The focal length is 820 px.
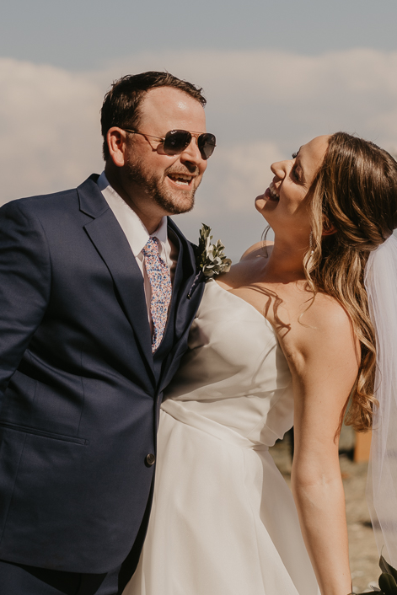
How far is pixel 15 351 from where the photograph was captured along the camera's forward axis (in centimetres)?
234

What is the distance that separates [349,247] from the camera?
9.45ft

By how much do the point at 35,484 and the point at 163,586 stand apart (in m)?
0.52

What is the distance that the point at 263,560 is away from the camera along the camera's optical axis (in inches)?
104

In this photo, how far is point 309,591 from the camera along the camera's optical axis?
8.98 ft

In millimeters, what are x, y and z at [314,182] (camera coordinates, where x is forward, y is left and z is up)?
(2854, -406, 402)

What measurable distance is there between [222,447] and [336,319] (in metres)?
0.56

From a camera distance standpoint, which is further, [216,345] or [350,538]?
[350,538]

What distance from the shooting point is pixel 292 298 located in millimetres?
2854

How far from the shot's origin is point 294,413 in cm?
267

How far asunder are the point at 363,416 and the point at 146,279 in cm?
89

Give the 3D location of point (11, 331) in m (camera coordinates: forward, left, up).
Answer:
(2.31, 0.52, -0.09)

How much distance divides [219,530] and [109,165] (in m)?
1.23

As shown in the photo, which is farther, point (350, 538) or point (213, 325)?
point (350, 538)

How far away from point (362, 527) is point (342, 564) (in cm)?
480

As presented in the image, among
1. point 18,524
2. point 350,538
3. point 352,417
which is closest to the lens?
point 18,524

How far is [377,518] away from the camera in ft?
8.67

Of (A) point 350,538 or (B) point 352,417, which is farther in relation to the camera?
(A) point 350,538

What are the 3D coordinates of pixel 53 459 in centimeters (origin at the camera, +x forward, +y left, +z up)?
(240, 41, -46)

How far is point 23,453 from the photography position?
2.39m

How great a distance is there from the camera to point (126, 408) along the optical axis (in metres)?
2.47

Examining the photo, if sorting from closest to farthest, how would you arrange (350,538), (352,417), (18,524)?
(18,524)
(352,417)
(350,538)

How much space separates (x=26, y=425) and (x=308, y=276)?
3.51 ft
